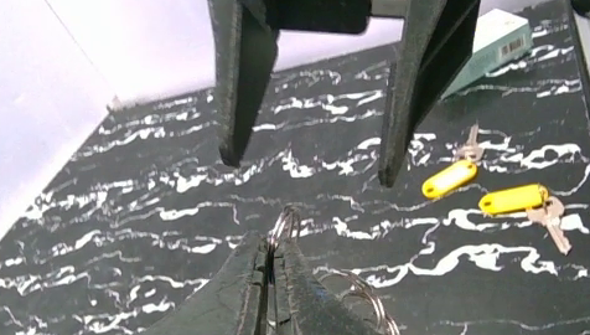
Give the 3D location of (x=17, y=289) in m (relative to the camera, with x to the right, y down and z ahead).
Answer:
(-0.313, 0.138, 0.590)

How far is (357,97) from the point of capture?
62.8 cm

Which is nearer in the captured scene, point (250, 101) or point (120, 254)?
point (250, 101)

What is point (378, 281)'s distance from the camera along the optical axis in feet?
1.314

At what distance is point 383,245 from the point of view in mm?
429

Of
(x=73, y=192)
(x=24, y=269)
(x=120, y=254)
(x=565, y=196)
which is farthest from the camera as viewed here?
(x=73, y=192)

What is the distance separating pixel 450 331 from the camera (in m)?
0.345

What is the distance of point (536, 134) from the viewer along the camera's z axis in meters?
0.461

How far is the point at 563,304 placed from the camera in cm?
33.1

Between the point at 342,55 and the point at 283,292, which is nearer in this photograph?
the point at 283,292

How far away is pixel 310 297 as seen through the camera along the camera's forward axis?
0.315ft

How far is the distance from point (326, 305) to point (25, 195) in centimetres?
78.4

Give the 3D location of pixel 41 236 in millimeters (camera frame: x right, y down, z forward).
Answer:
(-321, 87, 666)

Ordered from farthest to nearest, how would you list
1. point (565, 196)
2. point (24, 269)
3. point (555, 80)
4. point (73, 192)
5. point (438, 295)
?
point (73, 192), point (24, 269), point (555, 80), point (565, 196), point (438, 295)

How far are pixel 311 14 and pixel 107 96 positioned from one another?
0.804 m

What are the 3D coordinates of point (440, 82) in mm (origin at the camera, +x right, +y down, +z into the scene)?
(52, -31, 196)

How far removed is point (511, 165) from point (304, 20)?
286 millimetres

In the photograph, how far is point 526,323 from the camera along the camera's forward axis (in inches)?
12.99

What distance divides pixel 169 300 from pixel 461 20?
14.71 inches

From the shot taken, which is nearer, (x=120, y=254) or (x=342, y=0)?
(x=342, y=0)

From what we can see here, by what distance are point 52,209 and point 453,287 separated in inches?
21.90

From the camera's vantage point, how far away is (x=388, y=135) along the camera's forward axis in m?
0.174

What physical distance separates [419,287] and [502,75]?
0.896 feet
